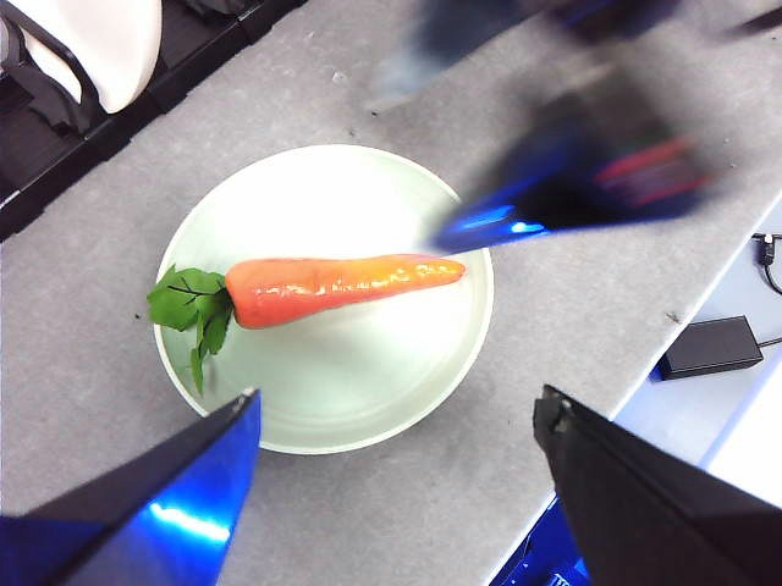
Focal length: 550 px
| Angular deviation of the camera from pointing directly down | 25 degrees |
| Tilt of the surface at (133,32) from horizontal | 60 degrees |
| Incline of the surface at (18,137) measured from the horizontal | 6 degrees |
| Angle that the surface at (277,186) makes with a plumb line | 48 degrees |
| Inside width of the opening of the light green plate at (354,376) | 19 cm |
